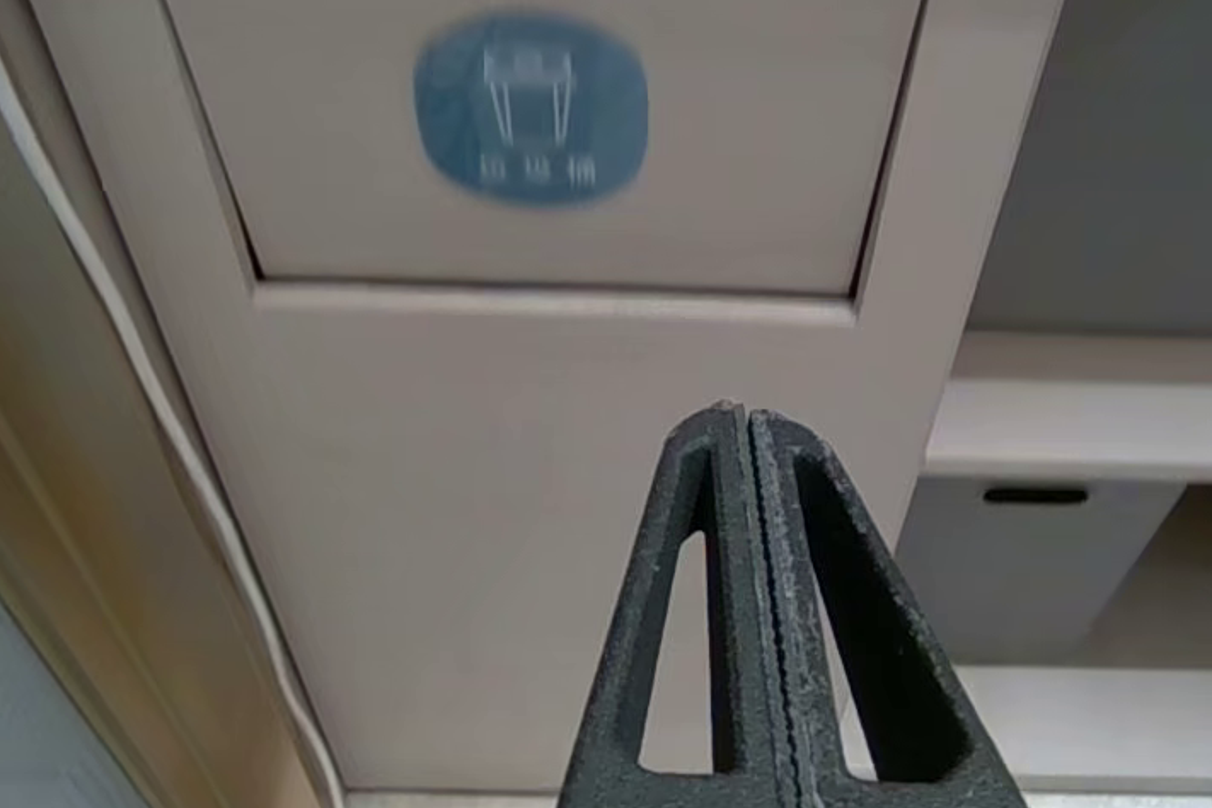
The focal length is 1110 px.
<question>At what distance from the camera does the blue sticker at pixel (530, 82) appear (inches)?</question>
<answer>~18.9in</answer>
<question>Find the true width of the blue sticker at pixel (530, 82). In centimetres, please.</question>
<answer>~10.2cm</answer>
